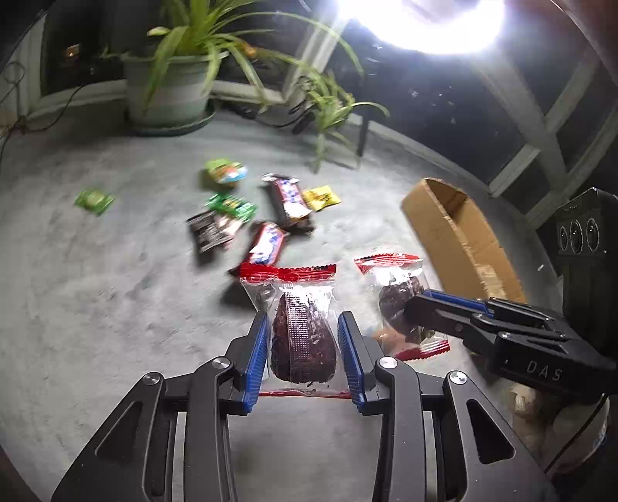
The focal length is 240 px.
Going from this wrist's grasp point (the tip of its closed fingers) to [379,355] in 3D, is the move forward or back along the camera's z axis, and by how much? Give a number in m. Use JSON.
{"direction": "back", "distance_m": 0.045}

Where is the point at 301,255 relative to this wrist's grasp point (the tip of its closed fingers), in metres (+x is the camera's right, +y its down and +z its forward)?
(-0.003, -0.036, 0.097)

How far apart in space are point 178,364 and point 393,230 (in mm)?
290

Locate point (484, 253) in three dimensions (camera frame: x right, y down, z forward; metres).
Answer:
(0.332, -0.006, 0.349)

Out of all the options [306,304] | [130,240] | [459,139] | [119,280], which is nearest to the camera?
[306,304]

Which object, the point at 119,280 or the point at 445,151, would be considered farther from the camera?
the point at 445,151

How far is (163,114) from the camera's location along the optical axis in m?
0.228

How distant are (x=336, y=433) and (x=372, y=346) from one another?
0.113 m

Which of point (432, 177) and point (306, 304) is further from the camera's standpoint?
point (432, 177)

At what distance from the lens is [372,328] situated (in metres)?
0.209

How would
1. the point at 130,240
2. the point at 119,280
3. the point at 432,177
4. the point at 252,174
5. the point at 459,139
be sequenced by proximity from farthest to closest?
the point at 459,139 → the point at 432,177 → the point at 252,174 → the point at 130,240 → the point at 119,280

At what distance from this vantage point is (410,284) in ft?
0.514

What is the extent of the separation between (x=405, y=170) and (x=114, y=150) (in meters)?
0.524

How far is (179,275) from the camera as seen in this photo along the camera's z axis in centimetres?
17.2

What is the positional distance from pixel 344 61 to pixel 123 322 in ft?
1.872

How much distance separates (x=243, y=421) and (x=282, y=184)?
0.224 m

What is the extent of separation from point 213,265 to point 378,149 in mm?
432

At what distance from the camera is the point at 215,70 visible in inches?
6.88

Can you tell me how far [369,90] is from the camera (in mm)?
438

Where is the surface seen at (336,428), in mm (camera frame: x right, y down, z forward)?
(24, 133, 148)

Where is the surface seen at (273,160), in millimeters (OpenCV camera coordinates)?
(-42, -127, 297)

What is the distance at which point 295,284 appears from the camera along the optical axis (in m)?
0.124

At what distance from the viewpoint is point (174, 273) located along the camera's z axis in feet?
0.562

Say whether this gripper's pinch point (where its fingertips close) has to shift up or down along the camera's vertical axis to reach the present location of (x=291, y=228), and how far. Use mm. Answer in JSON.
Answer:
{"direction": "up", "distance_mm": 62}

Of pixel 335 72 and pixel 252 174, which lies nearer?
pixel 252 174

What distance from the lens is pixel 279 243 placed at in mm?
205

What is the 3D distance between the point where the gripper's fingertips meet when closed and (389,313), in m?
0.064
